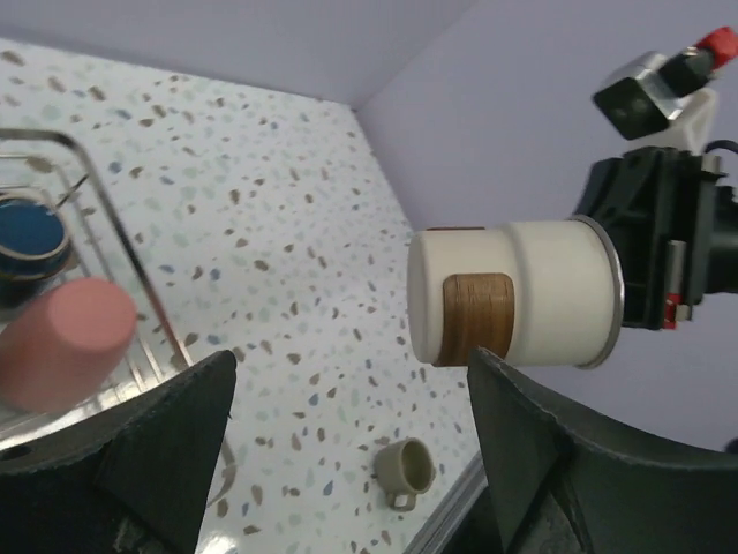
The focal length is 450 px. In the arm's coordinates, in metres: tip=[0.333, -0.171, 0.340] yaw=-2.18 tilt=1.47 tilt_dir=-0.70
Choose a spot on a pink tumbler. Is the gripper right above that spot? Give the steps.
Pink tumbler: at (67, 341)
Where the gripper would land: (76, 485)
Offset right in the picture: about -0.057 m
Offset up in the picture: about 0.059 m
Picture right, in the arm's axes = (cos(yaw), sin(yaw)) = (cos(-2.18), sin(-2.18)) = (-0.572, -0.820)
Picture up, in the arm's axes = (-sin(yaw), cos(yaw)) = (0.820, -0.572)
Move = offset right * picture right + offset up * picture up = -0.057 * (-0.572, -0.820) + 0.059 * (0.820, -0.572) = (0.081, 0.013) m
New position = tip + move = (0.333, -0.171) + (0.081, 0.013) = (0.414, -0.158) m
Length of the move = sqrt(0.081^2 + 0.013^2) = 0.082 m
Lined up (within 0.02 m)? 0.082 >= 0.02, so no
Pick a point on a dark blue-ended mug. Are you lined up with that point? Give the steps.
Dark blue-ended mug: at (35, 233)
Where the gripper would land: (76, 485)
Offset right in the picture: about -0.097 m
Offset up in the picture: about 0.134 m
Picture right, in the arm's axes = (cos(yaw), sin(yaw)) = (cos(-2.18), sin(-2.18)) = (-0.572, -0.820)
Picture up, in the arm's axes = (-sin(yaw), cos(yaw)) = (0.820, -0.572)
Move = offset right * picture right + offset up * picture up = -0.097 * (-0.572, -0.820) + 0.134 * (0.820, -0.572) = (0.165, 0.003) m
New position = tip + move = (0.333, -0.171) + (0.165, 0.003) = (0.498, -0.168) m
Length of the move = sqrt(0.165^2 + 0.003^2) = 0.165 m
Lined up (within 0.02 m)? 0.165 >= 0.02, so no
